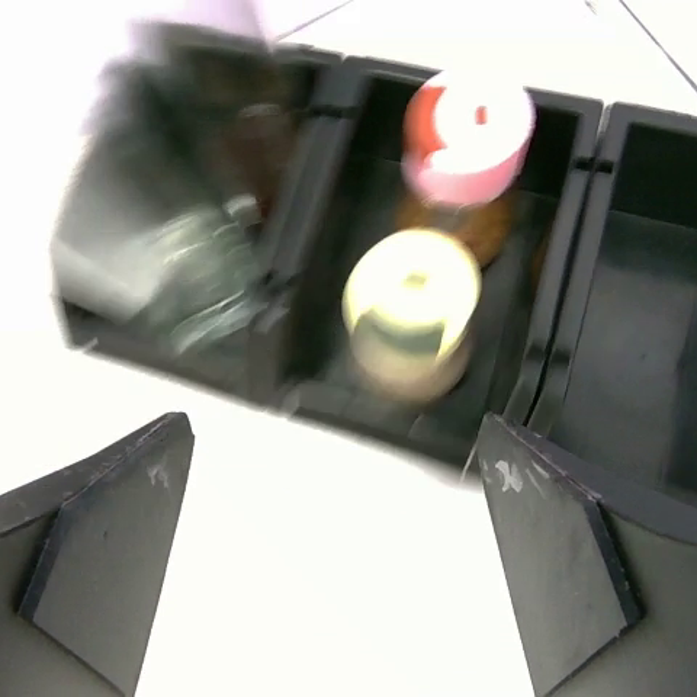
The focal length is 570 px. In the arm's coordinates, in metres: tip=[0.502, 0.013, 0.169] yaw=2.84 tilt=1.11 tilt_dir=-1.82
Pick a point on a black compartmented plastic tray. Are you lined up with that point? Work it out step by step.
Black compartmented plastic tray: at (355, 189)
Spot straight below the gripper: (373, 460)
Offset right in the picture ~ -0.004 m
Offset up in the picture ~ 0.142 m
Picture right, in the arm's axes = (cos(yaw), sin(yaw)) = (cos(2.84), sin(2.84)) = (-0.955, 0.297)
Picture up, in the arm's axes = (-sin(yaw), cos(yaw)) = (-0.297, -0.955)
Move = offset right * picture right + offset up * picture up = -0.004 * (-0.955, 0.297) + 0.142 * (-0.297, -0.955) = (-0.038, -0.137) m
New position = tip + move = (0.502, 0.013) + (-0.038, -0.137) = (0.464, -0.124) m
Distance to move = sqrt((-0.038)**2 + (-0.137)**2) = 0.142 m
Lined up (within 0.02 m)? 0.142 >= 0.02, so no
